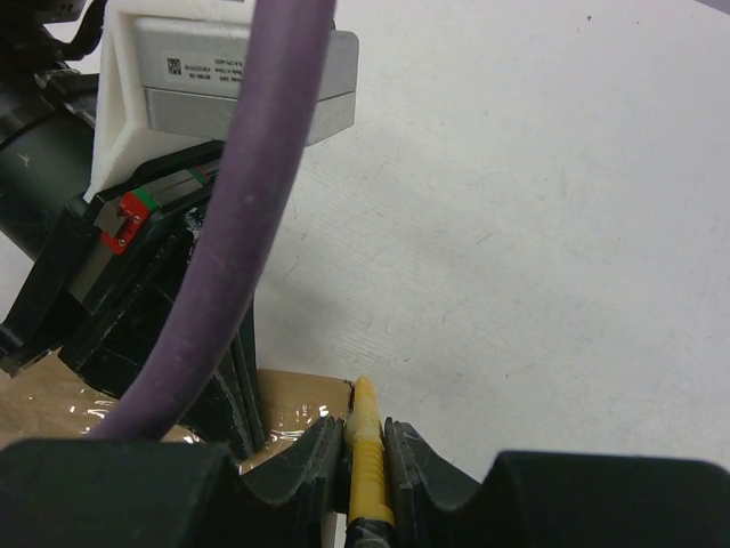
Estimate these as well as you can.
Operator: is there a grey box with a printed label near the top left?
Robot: yes, there's a grey box up there with small print and a square code on it.
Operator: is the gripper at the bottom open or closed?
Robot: it's closed around something.
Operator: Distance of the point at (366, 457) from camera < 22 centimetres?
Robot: yes
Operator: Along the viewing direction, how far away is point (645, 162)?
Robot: Roughly 34.2 centimetres from the viewpoint.
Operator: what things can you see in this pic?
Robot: another robot gripper, purple cable, slim yellow object, shiny brown cardboard, white surface
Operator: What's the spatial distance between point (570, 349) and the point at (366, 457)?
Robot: roughly 25.3 centimetres
